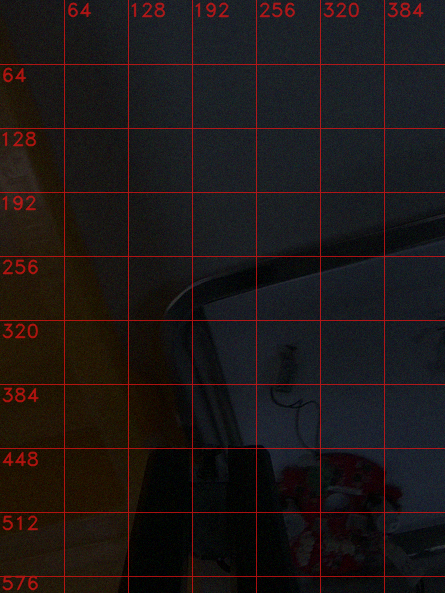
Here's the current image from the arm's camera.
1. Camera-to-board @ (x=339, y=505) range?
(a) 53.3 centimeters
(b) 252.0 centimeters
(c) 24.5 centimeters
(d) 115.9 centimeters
c
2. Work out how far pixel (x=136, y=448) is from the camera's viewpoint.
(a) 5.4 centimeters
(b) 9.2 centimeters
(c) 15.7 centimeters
c
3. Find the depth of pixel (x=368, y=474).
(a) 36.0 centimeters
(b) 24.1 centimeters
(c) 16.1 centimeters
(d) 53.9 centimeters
b
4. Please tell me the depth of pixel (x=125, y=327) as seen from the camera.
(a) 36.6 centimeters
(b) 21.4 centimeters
b
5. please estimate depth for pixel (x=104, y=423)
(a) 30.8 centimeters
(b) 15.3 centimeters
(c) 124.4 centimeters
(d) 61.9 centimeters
b
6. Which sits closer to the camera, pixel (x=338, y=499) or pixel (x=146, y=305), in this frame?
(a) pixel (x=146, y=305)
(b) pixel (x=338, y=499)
a
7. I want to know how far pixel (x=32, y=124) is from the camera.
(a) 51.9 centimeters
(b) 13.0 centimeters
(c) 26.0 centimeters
b
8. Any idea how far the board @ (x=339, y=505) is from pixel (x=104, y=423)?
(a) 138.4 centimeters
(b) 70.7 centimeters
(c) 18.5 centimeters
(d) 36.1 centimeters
c
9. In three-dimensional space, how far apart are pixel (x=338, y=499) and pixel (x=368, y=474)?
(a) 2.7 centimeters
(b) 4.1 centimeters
a
